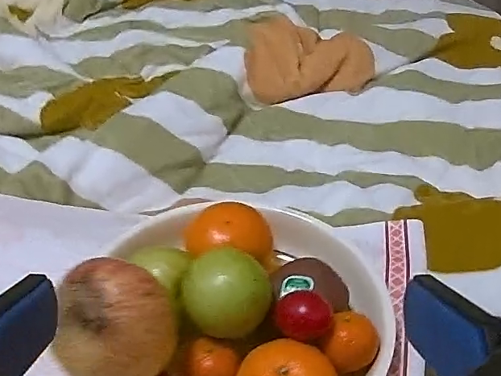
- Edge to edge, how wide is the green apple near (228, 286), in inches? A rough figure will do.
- roughly 2 inches
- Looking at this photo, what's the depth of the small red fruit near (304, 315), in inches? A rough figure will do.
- Approximately 13 inches.
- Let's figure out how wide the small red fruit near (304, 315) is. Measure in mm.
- It measures about 33 millimetres.
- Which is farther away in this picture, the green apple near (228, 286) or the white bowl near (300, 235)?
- The white bowl lies farther out.
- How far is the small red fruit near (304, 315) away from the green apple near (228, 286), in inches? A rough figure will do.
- It's about 2 inches.
